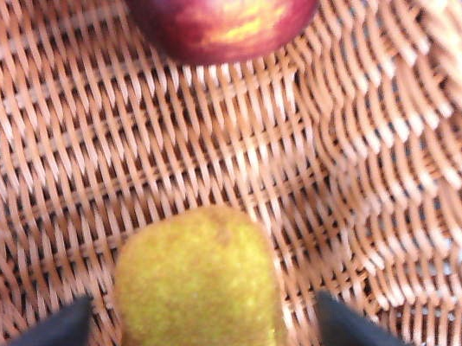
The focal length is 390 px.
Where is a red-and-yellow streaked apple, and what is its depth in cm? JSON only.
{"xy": [220, 26], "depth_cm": 12.1}
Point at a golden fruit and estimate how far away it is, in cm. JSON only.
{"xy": [200, 316], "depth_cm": 10.7}
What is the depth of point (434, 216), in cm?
12.8
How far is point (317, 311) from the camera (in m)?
0.119
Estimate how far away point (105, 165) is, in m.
0.157
